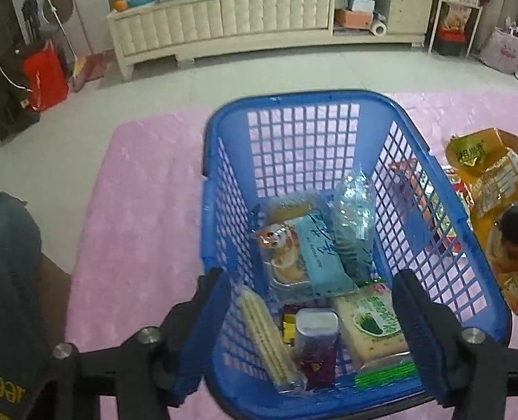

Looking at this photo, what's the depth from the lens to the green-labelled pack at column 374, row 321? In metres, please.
approx. 0.223 meters
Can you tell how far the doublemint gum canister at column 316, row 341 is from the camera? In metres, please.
approx. 0.198 meters
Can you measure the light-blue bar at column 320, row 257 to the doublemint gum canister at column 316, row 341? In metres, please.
approx. 0.089 meters
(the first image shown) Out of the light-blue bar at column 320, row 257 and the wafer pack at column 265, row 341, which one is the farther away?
the light-blue bar
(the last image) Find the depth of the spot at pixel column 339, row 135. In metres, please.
approx. 0.294 meters
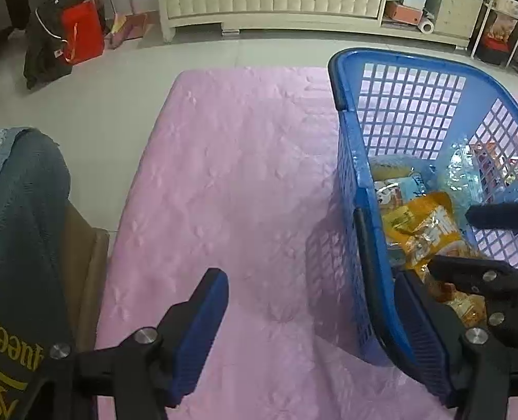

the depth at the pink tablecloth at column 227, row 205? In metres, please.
approx. 0.305 meters
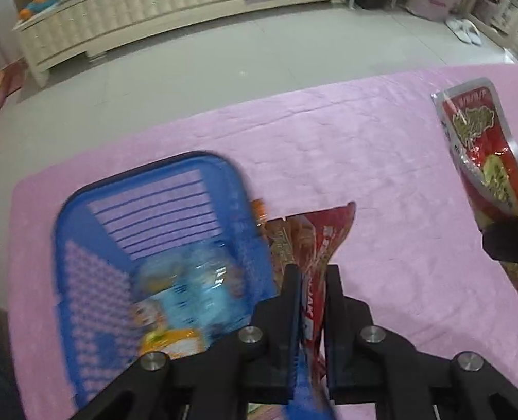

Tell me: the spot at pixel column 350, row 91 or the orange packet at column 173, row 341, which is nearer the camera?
the orange packet at column 173, row 341
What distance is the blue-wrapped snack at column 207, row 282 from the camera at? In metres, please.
approx. 0.289 meters
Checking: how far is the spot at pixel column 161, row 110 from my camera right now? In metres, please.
approx. 1.090 meters
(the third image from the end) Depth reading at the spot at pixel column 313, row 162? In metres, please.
approx. 0.315 meters
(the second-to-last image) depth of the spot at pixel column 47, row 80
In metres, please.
approx. 1.361 meters
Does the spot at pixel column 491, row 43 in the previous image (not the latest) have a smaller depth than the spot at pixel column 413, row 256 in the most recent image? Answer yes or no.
no
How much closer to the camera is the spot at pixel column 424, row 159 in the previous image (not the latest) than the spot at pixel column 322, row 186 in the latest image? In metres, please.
0.069 meters
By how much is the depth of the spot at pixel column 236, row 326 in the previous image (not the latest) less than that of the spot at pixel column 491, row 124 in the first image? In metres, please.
0.132 meters
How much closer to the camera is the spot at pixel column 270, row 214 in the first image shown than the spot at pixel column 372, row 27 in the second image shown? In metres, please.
0.987 meters
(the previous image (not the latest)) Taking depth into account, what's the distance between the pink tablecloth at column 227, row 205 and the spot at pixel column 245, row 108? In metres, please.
approx. 0.149 meters
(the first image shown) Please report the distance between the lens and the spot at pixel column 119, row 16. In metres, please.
approx. 1.190 meters
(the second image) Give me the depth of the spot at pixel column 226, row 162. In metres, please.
approx. 0.334 meters
